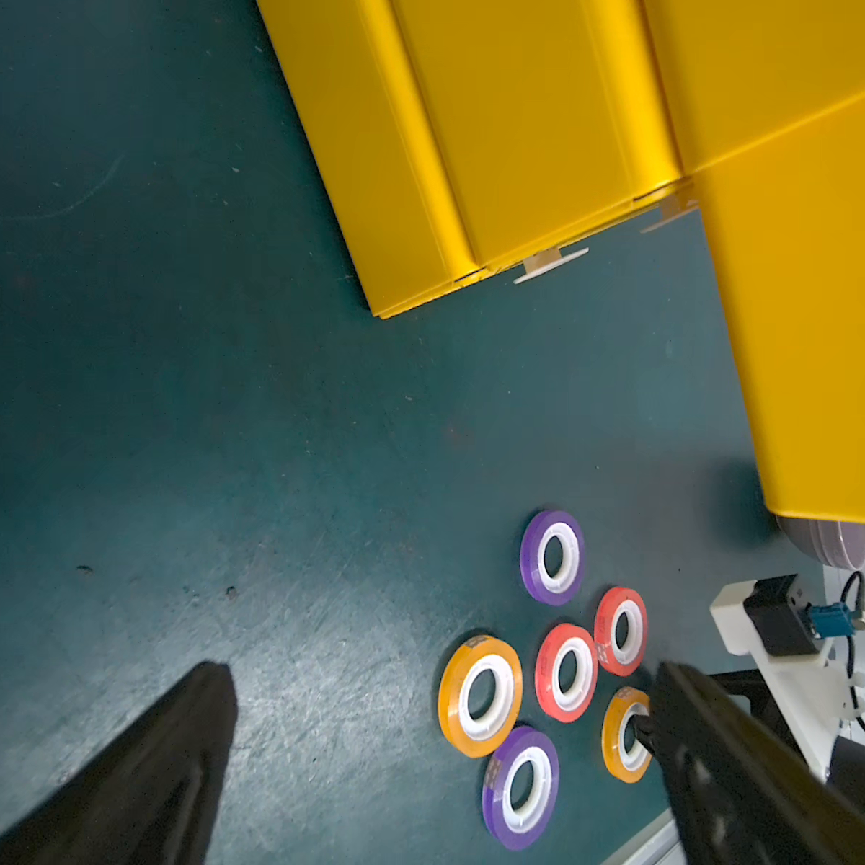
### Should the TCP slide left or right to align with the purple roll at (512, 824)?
I'm going with right.

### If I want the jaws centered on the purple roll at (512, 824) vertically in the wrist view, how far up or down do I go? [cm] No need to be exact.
About 21 centimeters down.

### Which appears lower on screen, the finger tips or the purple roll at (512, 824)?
In the picture, the purple roll at (512, 824) appears lower than the finger tips.

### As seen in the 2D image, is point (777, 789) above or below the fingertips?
In the 2D image, point (777, 789) is below the fingertips.

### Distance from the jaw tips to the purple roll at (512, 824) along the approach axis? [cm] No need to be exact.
Approx. 8 centimeters.

